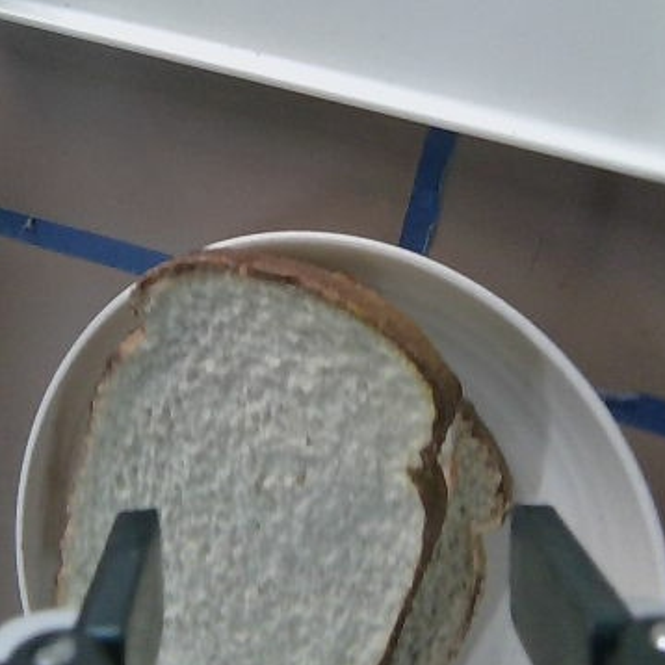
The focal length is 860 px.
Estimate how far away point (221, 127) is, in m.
0.284
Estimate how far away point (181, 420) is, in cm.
24.1
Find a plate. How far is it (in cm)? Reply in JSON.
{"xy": [560, 441], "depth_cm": 23.0}
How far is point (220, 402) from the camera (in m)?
0.235
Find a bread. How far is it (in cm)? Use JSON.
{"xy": [322, 470], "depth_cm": 22.4}
